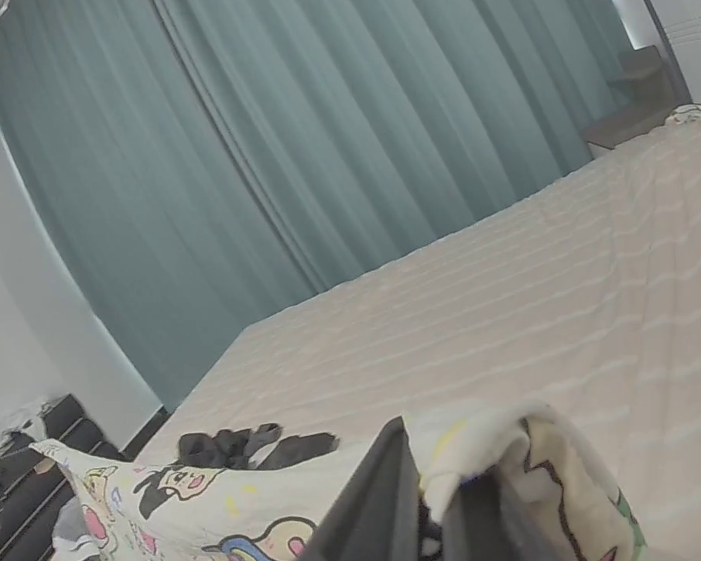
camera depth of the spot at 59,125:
202 centimeters
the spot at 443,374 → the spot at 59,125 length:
253 centimeters
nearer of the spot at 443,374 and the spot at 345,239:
the spot at 443,374
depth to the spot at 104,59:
177 centimeters
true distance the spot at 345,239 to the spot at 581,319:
134 centimeters
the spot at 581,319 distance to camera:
58 centimeters
